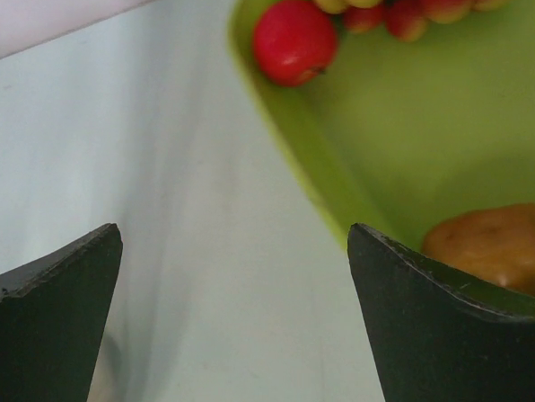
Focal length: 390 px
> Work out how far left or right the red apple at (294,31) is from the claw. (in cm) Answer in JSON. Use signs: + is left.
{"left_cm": -5.1}
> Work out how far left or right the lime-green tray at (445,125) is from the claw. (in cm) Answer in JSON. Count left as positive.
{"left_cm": -17.4}
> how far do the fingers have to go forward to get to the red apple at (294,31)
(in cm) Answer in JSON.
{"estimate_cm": 23.5}
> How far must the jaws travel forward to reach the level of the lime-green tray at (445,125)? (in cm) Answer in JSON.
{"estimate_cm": 16.0}
